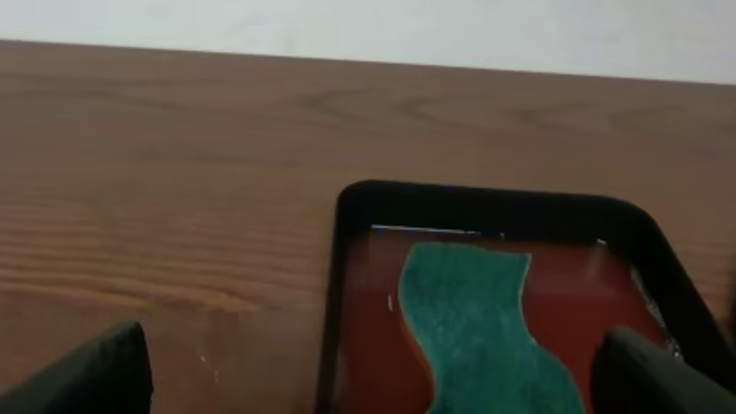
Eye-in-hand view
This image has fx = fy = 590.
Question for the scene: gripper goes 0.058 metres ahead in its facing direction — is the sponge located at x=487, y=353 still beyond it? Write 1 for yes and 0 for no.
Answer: 1
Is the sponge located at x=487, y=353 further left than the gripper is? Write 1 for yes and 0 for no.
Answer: 0
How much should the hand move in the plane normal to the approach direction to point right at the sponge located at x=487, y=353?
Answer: right: 0.052 metres; down: 0.131 metres
